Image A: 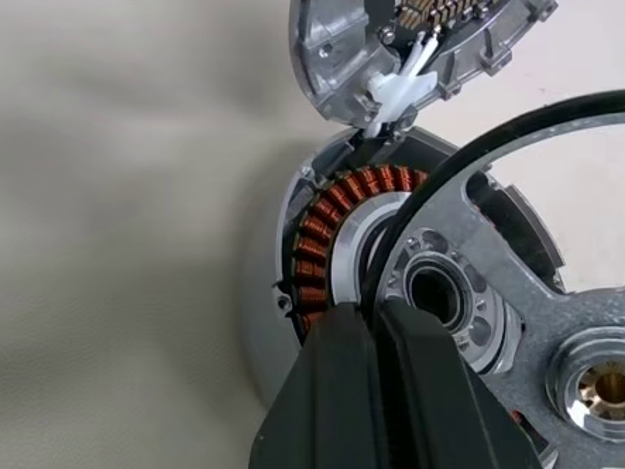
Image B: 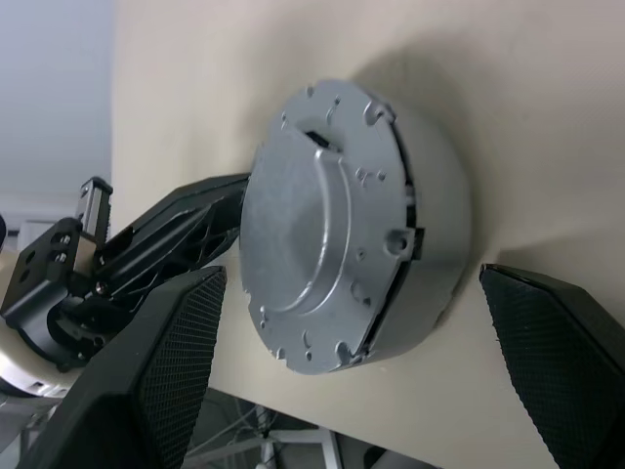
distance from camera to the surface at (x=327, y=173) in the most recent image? Approx. 10.2 cm.
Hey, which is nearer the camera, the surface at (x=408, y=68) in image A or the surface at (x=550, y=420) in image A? The surface at (x=550, y=420) in image A.
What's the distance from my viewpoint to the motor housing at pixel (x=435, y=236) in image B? Approx. 9.4 cm.
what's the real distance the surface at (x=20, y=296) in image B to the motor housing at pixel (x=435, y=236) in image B Approx. 15.9 cm.
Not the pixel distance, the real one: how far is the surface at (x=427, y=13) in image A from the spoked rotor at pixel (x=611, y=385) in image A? Approx. 9.4 cm.
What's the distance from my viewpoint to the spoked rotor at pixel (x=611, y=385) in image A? Approx. 8.5 cm.
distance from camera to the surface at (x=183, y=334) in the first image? Approx. 13.0 cm.
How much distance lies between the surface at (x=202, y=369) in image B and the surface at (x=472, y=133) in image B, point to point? Approx. 9.9 cm.
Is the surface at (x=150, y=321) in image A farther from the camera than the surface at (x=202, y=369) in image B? Yes.
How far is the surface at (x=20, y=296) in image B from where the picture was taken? Approx. 15.2 cm.
